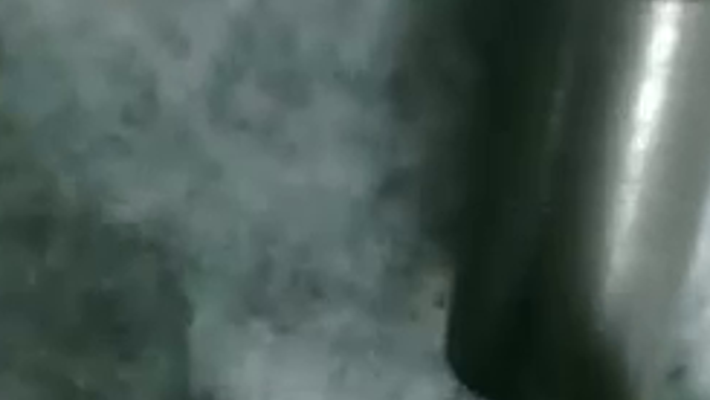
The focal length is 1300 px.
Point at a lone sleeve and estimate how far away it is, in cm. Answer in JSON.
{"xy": [595, 172], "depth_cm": 10.0}
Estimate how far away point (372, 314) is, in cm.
12.0
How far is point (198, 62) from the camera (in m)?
0.109
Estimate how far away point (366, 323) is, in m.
0.120
